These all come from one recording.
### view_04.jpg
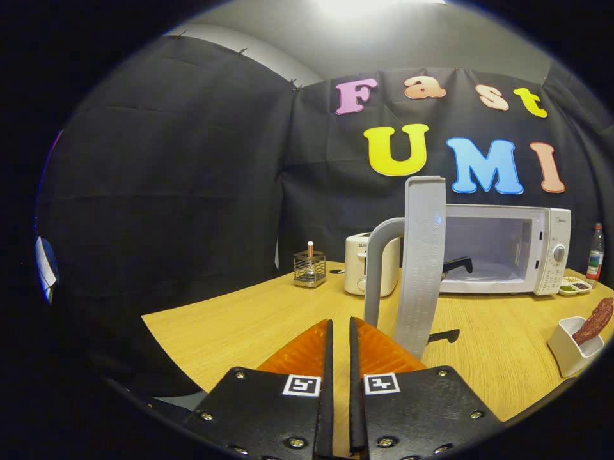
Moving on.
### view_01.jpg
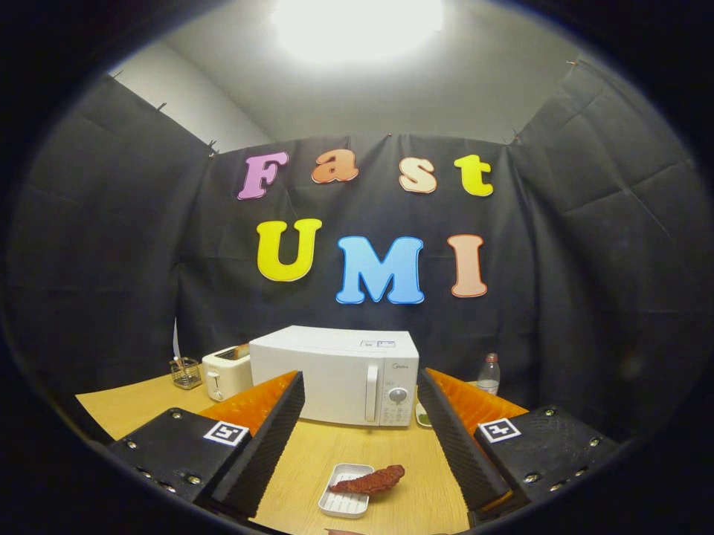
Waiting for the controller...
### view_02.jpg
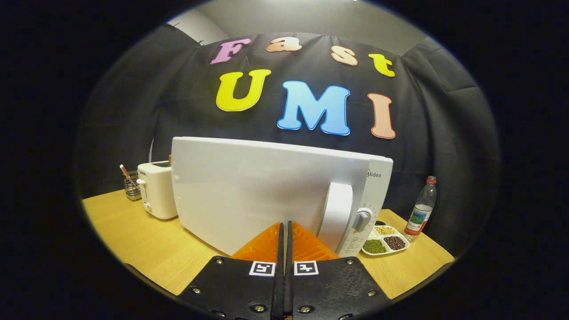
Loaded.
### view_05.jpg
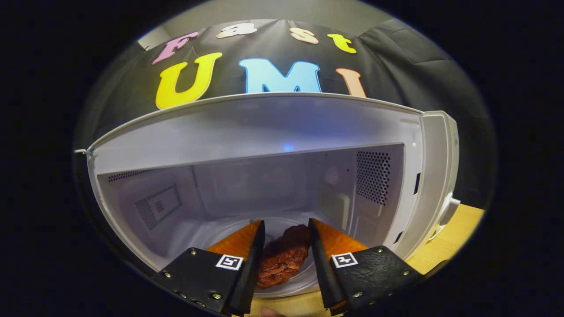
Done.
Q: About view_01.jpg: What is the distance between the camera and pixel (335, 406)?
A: The distance from the camera to pixel (335, 406) is 473 mm.
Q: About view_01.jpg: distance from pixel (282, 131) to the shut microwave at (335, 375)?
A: Pixel (282, 131) and the shut microwave at (335, 375) sit about 3056 mm from each other.
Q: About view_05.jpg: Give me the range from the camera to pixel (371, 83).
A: From the lens, pixel (371, 83) is about 565 mm away.
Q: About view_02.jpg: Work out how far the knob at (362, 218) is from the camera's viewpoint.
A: Seen from the camera, the knob at (362, 218) lies at a depth of 183 mm.
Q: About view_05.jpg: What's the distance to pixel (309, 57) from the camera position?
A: The range from the camera to pixel (309, 57) is 487 mm.
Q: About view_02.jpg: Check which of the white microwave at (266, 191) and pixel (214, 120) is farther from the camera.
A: Between the white microwave at (266, 191) and pixel (214, 120), the greater distance from the camera belongs to pixel (214, 120).
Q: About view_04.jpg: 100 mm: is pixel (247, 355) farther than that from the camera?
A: yes
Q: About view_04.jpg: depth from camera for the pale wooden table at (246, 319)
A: Seen from the camera, the pale wooden table at (246, 319) lies at a depth of 392 mm.
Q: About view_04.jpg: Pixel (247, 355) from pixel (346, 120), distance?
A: The segment joining pixel (247, 355) and pixel (346, 120) has a length of 1198 mm.
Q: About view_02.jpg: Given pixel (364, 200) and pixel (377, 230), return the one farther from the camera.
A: Depth comparison of pixel (364, 200) and pixel (377, 230): the farther is pixel (377, 230).
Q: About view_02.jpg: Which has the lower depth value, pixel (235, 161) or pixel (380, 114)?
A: In the depth comparison of pixel (235, 161) and pixel (380, 114), the closer one is pixel (235, 161).
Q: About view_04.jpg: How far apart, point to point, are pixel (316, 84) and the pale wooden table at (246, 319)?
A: distance from pixel (316, 84) to the pale wooden table at (246, 319) is roughly 1548 mm
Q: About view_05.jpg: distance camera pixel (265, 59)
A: Judging by eye, pixel (265, 59) is 440 mm from the camera.
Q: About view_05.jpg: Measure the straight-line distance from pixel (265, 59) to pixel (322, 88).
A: In the real scene, pixel (265, 59) and pixel (322, 88) are separated by 282 mm, point to point.
